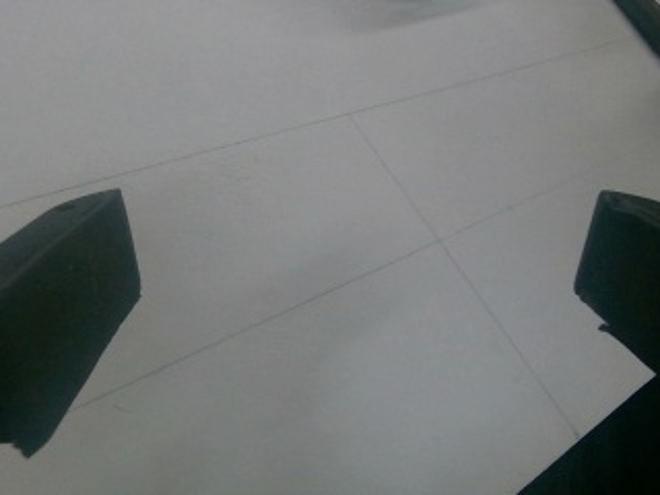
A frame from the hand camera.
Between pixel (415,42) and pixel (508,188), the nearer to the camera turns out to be pixel (508,188).
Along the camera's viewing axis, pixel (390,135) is 10.2 inches out.
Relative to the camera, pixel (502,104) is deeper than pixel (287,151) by 2.5 inches.
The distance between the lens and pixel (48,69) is 8.9 inches.
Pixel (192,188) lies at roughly 8.3 inches from the camera.
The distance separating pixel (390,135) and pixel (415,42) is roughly 3.8 inches.
